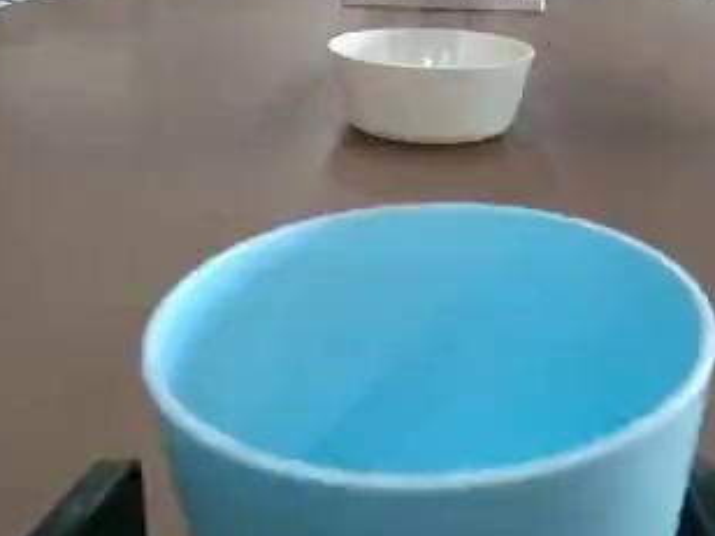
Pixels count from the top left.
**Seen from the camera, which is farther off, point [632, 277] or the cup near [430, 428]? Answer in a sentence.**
The cup near [430, 428] is deeper.

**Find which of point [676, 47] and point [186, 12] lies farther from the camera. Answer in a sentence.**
Point [186, 12] is more distant.

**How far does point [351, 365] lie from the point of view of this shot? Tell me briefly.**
Maybe 15.8 cm.

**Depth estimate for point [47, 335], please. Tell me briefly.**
About 30.0 cm.

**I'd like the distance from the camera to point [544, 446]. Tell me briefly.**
Approximately 15.7 cm.

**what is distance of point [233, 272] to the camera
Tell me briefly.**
About 14.2 cm from the camera.

